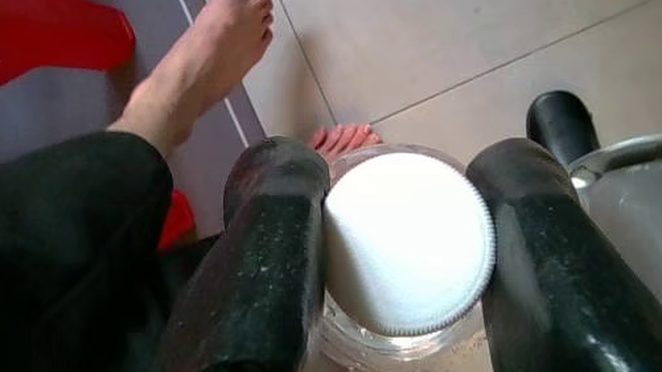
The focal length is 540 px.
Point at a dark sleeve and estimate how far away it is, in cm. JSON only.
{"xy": [46, 238], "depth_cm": 24.8}
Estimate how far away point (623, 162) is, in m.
0.297
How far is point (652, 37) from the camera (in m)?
0.567
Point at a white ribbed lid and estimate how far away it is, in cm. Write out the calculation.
Pixel: (407, 224)
Opposite edges: (408, 153), (412, 333)
Span in pixels = √((412 - 408)² + (333 - 153)²) = 180 px
Actual span ≈ 2.8 cm
Distance = focal length × actual span / span in pixels = 540 × 2.8 / 180 = 8.4 cm
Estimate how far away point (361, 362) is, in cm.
11.5
